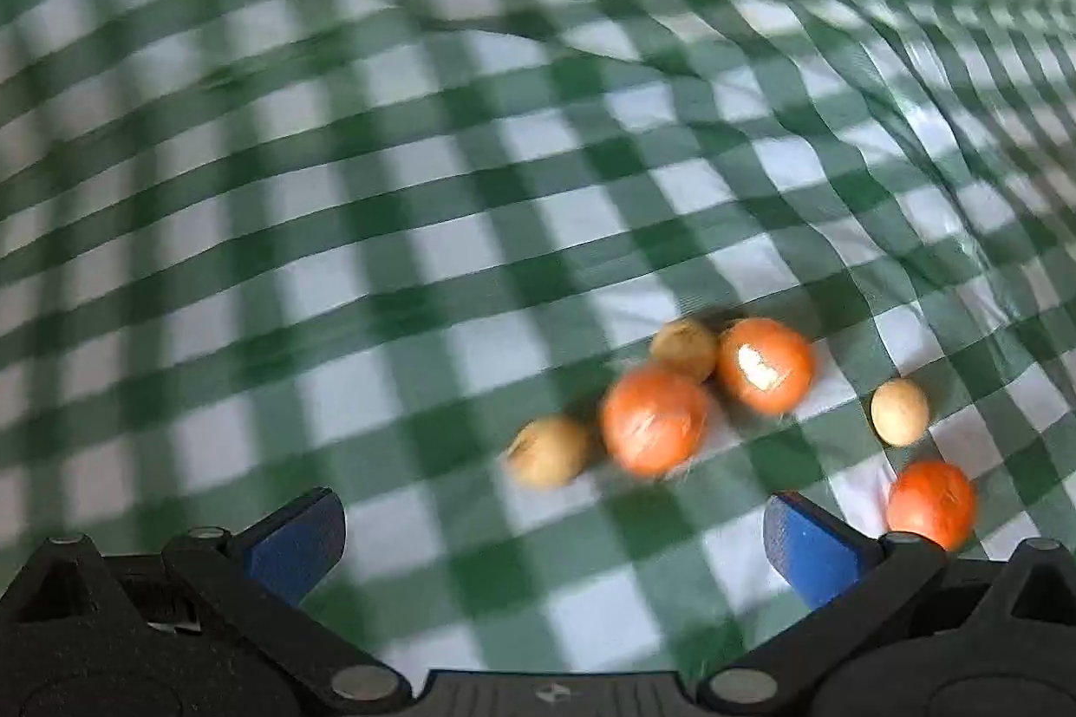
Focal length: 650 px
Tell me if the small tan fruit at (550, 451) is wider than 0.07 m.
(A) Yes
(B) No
(B)
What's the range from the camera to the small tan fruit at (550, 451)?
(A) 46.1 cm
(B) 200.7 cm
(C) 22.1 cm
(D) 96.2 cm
(C)
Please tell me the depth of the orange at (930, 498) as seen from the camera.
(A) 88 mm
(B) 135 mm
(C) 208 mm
(C)
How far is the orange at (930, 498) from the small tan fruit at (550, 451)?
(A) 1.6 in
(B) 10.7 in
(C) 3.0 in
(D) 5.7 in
(D)
